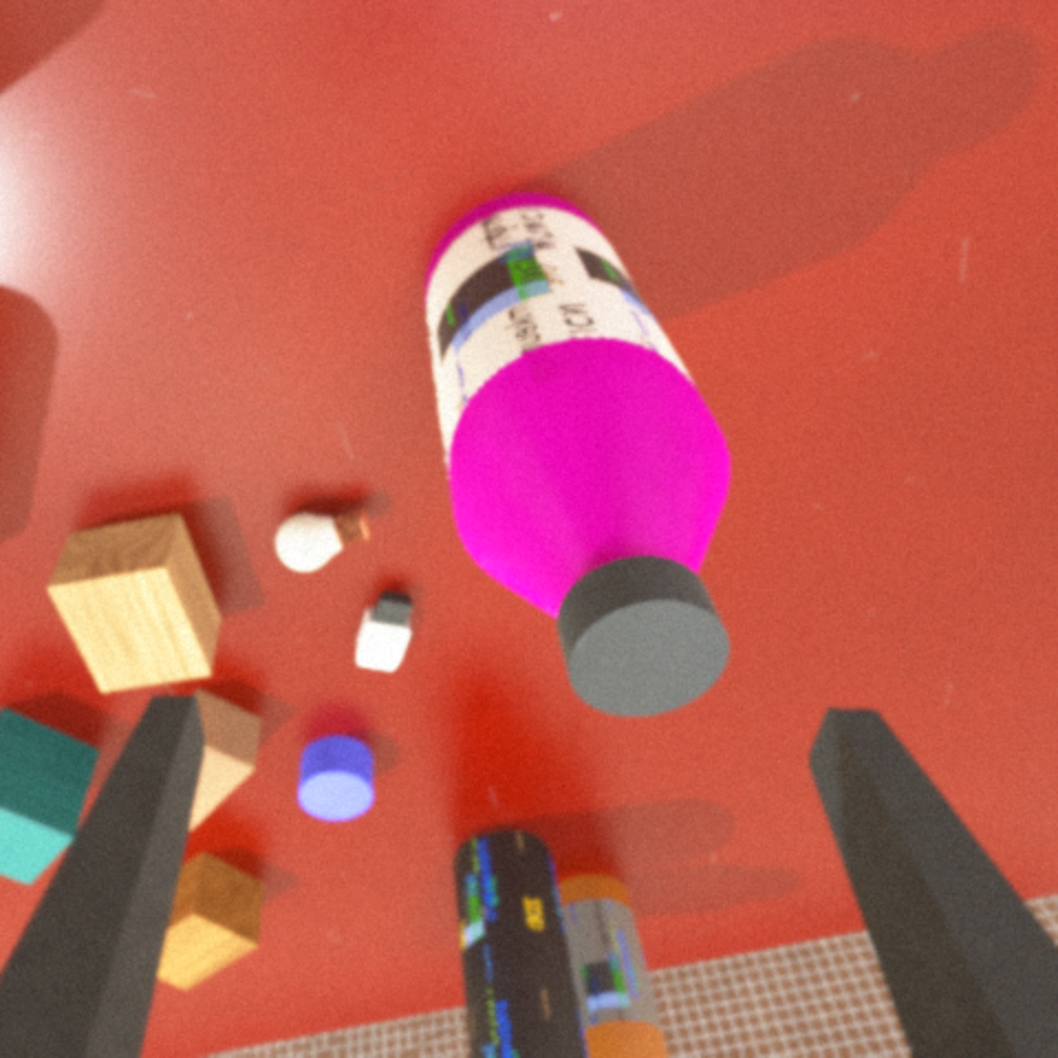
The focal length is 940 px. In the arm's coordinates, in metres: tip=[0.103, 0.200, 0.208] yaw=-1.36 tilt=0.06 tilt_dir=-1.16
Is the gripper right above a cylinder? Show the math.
Cylinder: at (336, 776)
Going straight down, the gripper lands at: (412, 145)
Gap right in the picture ≈ -0.034 m
Gap up in the picture ≈ -0.274 m
Picture right, in the arm's axes = (cos(yaw), sin(yaw)) = (cos(-1.36), sin(-1.36)) = (0.209, -0.978)
Picture up, in the arm's axes = (-sin(yaw), cos(yaw)) = (0.978, 0.209)
Move = gap right × picture right + gap up × picture up = -0.034 × (0.209, -0.978) + (-0.274) × (0.978, 0.209) = (-0.275, -0.024) m
New position = tip + move = (0.103, 0.200) + (-0.275, -0.024) = (-0.172, 0.176) m
Length of the move = √((-0.275)² + (-0.024)²) = 0.276 m
Lined up (within 0.02 m)? 0.276 ≥ 0.02, so no
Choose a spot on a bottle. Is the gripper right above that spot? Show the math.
Bottle: at (578, 450)
Going straight down, the gripper lands at: (412, 145)
Gap right in the picture ≈ 0.028 m
Gap up in the picture ≈ -0.025 m
Picture right, in the arm's axes = (cos(yaw), sin(yaw)) = (cos(-1.36), sin(-1.36)) = (0.209, -0.978)
Picture up, in the arm's axes = (-sin(yaw), cos(yaw)) = (0.978, 0.209)
Move = gap right × picture right + gap up × picture up = 0.028 × (0.209, -0.978) + (-0.025) × (0.978, 0.209) = (-0.019, -0.033) m
New position = tip + move = (0.103, 0.200) + (-0.019, -0.033) = (0.084, 0.167) m
Length of the move = √((-0.019)² + (-0.033)²) = 0.038 m
Lined up (within 0.02 m)? 0.038 ≥ 0.02, so no
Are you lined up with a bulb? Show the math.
Bulb: at (318, 538)
Going straight down, the gripper lands at: (412, 145)
Gap right in the picture ≈ -0.036 m
Gap up in the picture ≈ -0.140 m
Picture right, in the arm's axes = (cos(yaw), sin(yaw)) = (cos(-1.36), sin(-1.36)) = (0.209, -0.978)
Picture up, in the arm's axes = (-sin(yaw), cos(yaw)) = (0.978, 0.209)
Move = gap right × picture right + gap up × picture up = -0.036 × (0.209, -0.978) + (-0.140) × (0.978, 0.209) = (-0.144, 0.006) m
New position = tip + move = (0.103, 0.200) + (-0.144, 0.006) = (-0.041, 0.206) m
Length of the move = √((-0.144)² + 0.006²) = 0.144 m
Lined up (within 0.02 m)? 0.144 ≥ 0.02, so no
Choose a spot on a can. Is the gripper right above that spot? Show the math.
Can: at (514, 948)
Going straight down, the gripper lands at: (412, 145)
Gap right in the picture ≈ 0.048 m
Gap up in the picture ≈ -0.341 m
Picture right, in the arm's axes = (cos(yaw), sin(yaw)) = (cos(-1.36), sin(-1.36)) = (0.209, -0.978)
Picture up, in the arm's axes = (-sin(yaw), cos(yaw)) = (0.978, 0.209)
Move = gap right × picture right + gap up × picture up = 0.048 × (0.209, -0.978) + (-0.341) × (0.978, 0.209) = (-0.323, -0.118) m
New position = tip + move = (0.103, 0.200) + (-0.323, -0.118) = (-0.220, 0.082) m
Length of the move = √((-0.323)² + (-0.118)²) = 0.344 m
Lined up (within 0.02 m)? 0.344 ≥ 0.02, so no
